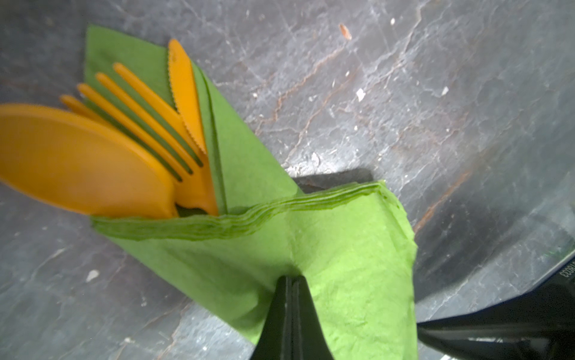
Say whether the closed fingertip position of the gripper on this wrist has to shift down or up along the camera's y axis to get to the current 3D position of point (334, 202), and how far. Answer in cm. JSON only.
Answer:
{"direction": "up", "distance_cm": 3.8}

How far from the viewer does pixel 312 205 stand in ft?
0.303

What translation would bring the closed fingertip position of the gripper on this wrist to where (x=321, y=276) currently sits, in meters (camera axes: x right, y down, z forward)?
(0.016, -0.004, 0.004)

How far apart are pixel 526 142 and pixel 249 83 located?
0.630 feet

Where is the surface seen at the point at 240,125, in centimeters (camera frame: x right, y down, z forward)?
(-1.9, -1.7, 7.7)

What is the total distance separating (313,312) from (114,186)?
0.262 ft

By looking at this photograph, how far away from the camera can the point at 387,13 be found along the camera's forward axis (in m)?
0.089

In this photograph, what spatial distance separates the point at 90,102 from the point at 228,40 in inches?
1.94

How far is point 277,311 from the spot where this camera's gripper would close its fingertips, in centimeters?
2.4

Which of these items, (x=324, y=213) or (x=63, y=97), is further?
(x=324, y=213)

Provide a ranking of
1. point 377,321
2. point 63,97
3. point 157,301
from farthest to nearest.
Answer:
1. point 377,321
2. point 157,301
3. point 63,97

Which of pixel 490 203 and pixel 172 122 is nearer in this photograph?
pixel 172 122

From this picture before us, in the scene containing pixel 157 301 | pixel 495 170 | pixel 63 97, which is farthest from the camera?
pixel 495 170

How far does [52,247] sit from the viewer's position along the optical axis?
73mm

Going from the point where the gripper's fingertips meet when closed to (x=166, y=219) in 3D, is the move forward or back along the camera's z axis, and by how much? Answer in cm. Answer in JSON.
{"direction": "back", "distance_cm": 2.0}

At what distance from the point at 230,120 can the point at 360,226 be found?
7.6cm

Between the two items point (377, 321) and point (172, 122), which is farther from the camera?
point (377, 321)

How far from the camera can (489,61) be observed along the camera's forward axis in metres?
0.113

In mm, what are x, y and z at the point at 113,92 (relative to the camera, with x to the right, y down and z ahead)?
(-56, -24, 63)

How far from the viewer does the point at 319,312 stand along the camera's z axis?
101mm

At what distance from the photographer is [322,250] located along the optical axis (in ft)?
0.316

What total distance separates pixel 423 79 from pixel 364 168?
2.01 inches

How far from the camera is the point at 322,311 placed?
0.332 ft

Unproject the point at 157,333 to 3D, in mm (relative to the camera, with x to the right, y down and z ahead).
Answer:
(-63, 69, 94)

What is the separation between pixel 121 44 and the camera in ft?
0.208

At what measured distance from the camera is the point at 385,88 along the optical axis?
0.097 metres

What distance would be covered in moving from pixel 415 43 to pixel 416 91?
0.021 metres
